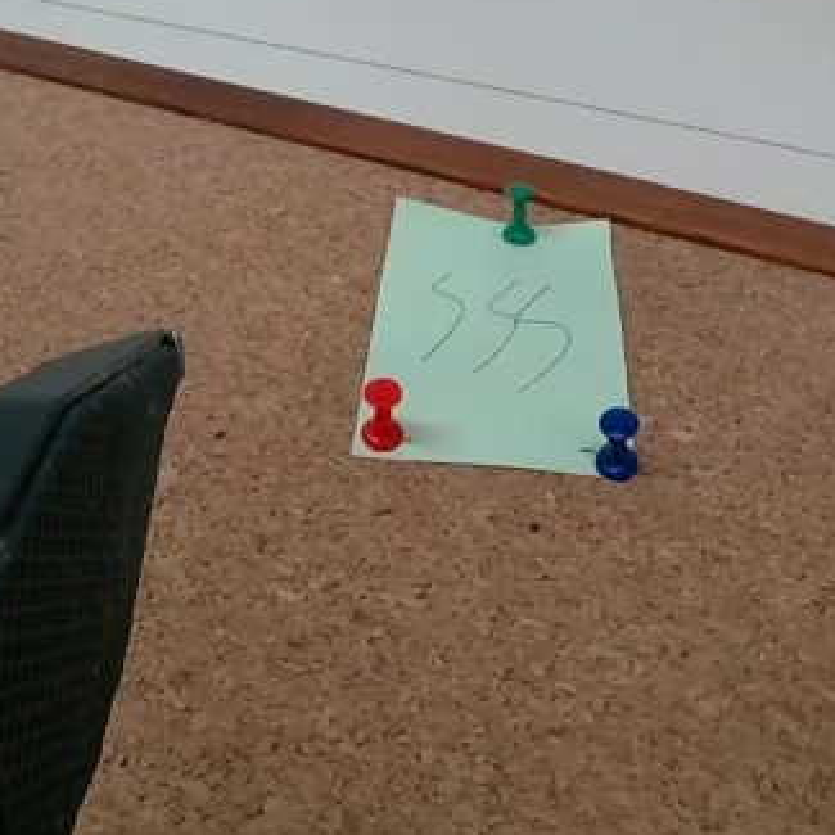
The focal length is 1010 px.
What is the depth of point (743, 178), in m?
0.286
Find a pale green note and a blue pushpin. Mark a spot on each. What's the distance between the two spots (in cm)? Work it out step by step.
Pale green note: at (497, 335), depth ≈ 20.5 cm
Blue pushpin: at (617, 461), depth ≈ 17.7 cm
Gap across the image ≈ 2.8 cm
Depth gap = 20.5 − 17.7 = 2.8 cm
Total distance = √(gap across the image² + depth gap²) = √(2.8² + 2.8²) = 4.0 cm
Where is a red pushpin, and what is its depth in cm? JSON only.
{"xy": [384, 435], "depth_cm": 18.2}
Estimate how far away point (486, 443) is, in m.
0.182
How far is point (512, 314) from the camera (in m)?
0.211
